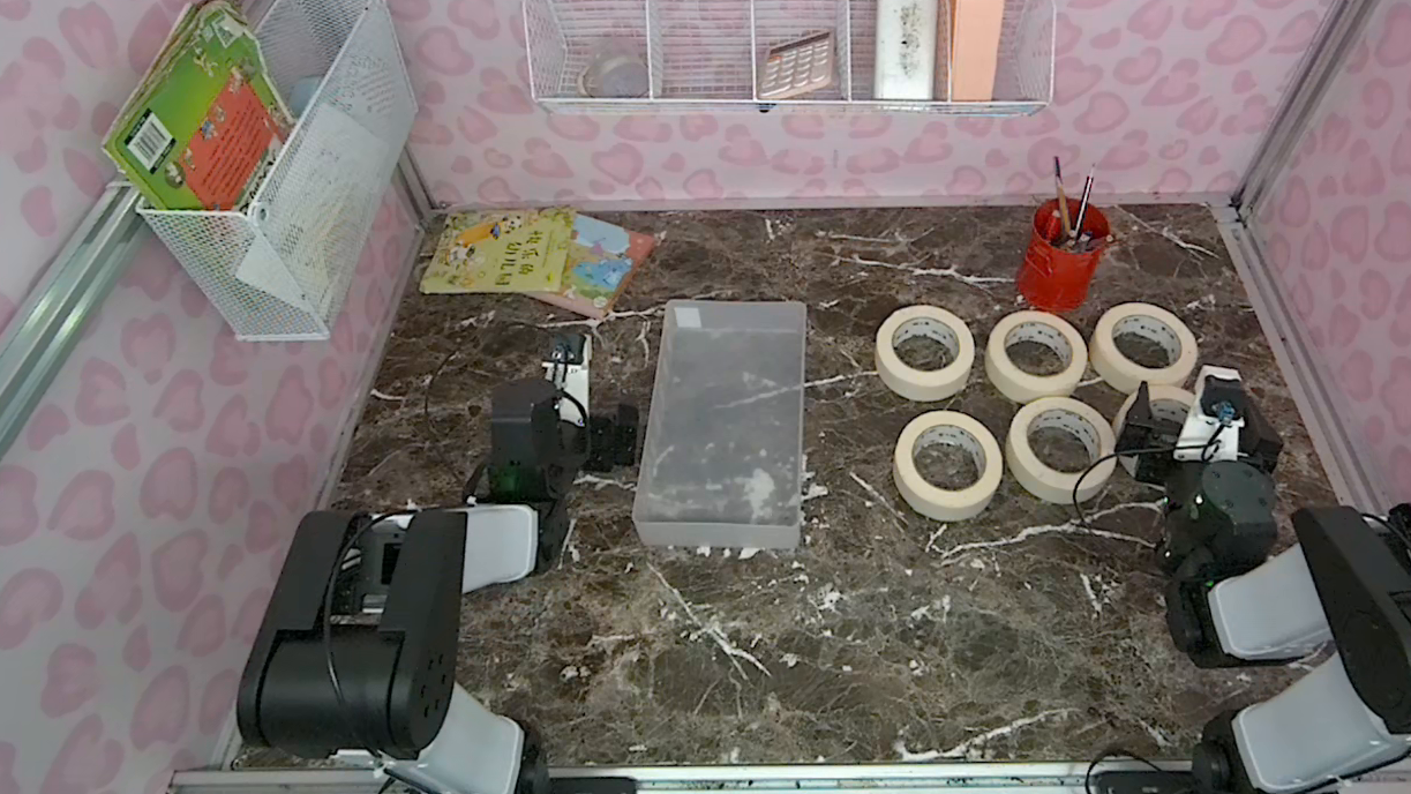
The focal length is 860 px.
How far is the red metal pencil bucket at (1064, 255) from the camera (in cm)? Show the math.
Actual span ≈ 15.3 cm
Edges: (1049, 312), (1079, 198)
Span in the image = sqrt((1079 - 1049)^2 + (312 - 198)^2) = 118 px
Depth = focal length * actual span / span in the image = 860 * 15.3 / 118 = 111.5 cm
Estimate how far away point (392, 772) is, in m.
0.53
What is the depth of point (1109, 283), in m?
1.14
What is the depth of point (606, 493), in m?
0.96
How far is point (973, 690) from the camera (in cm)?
82.4
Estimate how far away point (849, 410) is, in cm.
102.1
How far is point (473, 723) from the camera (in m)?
0.59
